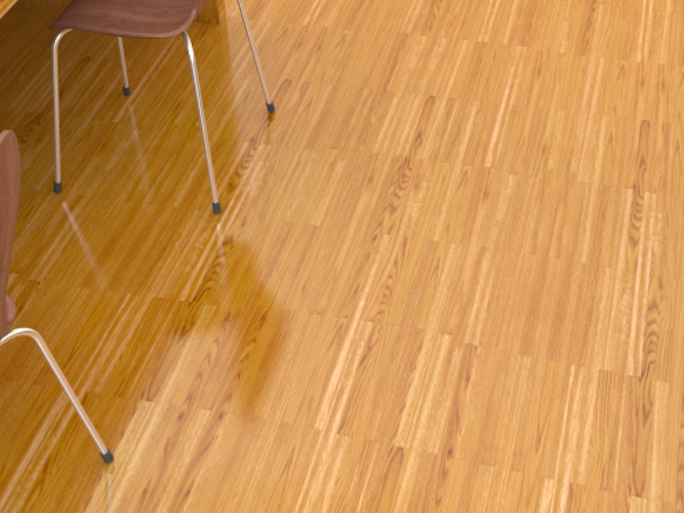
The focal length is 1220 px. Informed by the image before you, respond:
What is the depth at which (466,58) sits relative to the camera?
3.14 meters

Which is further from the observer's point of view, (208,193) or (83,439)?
(208,193)

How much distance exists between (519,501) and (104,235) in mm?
1091

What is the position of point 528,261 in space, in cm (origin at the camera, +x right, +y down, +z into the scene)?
(39, 1, 250)

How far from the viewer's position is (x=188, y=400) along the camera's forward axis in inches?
87.9

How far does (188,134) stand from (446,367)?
0.97 metres

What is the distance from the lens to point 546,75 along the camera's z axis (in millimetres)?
3071

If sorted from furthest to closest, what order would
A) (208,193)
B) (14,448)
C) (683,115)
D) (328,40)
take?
(328,40) > (683,115) > (208,193) > (14,448)

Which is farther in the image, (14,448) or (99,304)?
(99,304)

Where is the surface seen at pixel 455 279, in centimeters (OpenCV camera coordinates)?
(23, 5, 247)

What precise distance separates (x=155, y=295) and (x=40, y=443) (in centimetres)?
41

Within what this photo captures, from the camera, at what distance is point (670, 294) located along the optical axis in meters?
2.41

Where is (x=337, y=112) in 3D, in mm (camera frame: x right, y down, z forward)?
(-9, -344, 2962)

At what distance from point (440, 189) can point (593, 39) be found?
792 mm

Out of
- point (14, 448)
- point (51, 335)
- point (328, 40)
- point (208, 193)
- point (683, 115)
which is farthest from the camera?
point (328, 40)

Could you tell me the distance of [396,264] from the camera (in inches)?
98.9

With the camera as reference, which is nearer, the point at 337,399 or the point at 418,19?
the point at 337,399

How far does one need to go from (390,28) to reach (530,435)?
1.48 meters

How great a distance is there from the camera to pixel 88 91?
306 cm

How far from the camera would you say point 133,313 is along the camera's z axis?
242cm

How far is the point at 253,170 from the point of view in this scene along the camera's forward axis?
279cm

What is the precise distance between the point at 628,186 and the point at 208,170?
0.92 meters

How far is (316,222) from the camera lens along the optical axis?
263 cm
